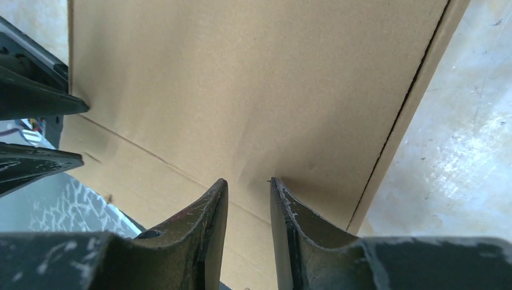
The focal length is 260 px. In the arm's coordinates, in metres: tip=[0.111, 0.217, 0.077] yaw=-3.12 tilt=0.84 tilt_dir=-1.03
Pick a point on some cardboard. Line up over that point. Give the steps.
Cardboard: pixel (244, 92)
Going straight down, the gripper lands at: (257, 178)
Offset right in the picture ~ -0.009 m
Offset up in the picture ~ 0.051 m
Picture right, in the arm's axes = (cos(yaw), sin(yaw)) = (cos(-3.12), sin(-3.12)) = (-1.000, -0.022)
Picture up, in the arm's axes = (-sin(yaw), cos(yaw)) = (0.022, -1.000)
Move = offset right * picture right + offset up * picture up = -0.009 * (-1.000, -0.022) + 0.051 * (0.022, -1.000) = (0.010, -0.051) m
Goal = tip + move = (0.111, 0.217) + (0.010, -0.051) = (0.121, 0.166) m
Distance to move = sqrt(0.010**2 + (-0.051)**2) = 0.052 m
Lined up already (within 0.02 m)? 0.052 >= 0.02, so no
